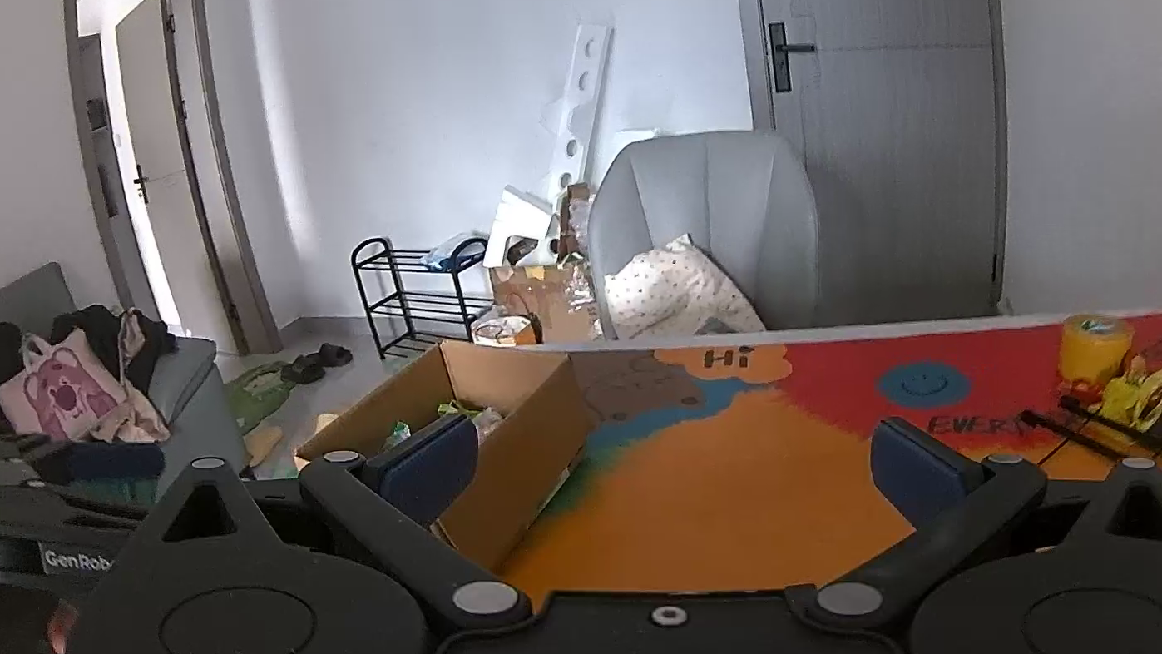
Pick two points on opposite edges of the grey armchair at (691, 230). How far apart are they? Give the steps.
Actual span ~ 45.9 cm
Endpoints: (588, 230), (817, 230)
Span in the image = 817 - 588 = 229 px
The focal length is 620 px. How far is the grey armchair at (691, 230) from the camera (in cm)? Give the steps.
Distance from the camera = focal length * actual span / span in the image = 620 * 45.9 / 229 = 124.3 cm
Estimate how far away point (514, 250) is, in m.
2.16
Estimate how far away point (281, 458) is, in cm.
181.9
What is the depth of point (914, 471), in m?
0.11
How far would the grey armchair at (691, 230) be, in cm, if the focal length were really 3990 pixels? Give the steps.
Distance from the camera = focal length * actual span / span in the image = 3990 * 45.9 / 229 = 799.7 cm
